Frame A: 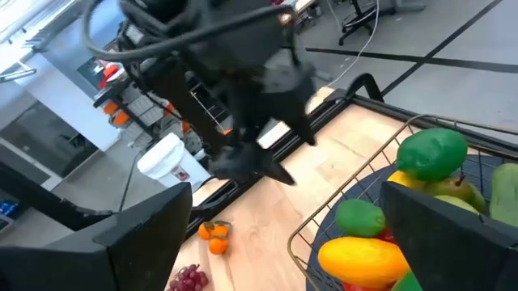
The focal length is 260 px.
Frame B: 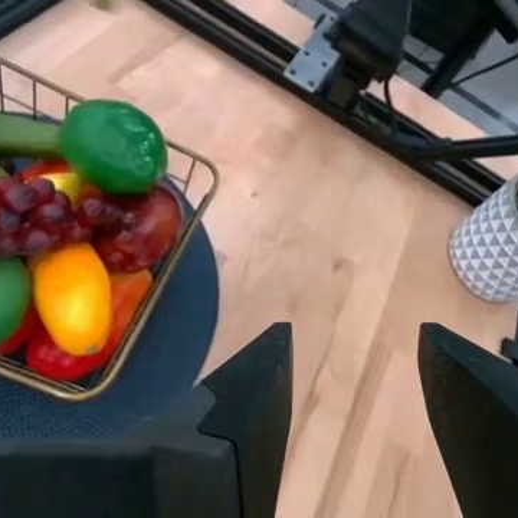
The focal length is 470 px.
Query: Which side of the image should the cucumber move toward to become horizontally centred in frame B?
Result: Right.
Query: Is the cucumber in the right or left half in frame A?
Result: Right.
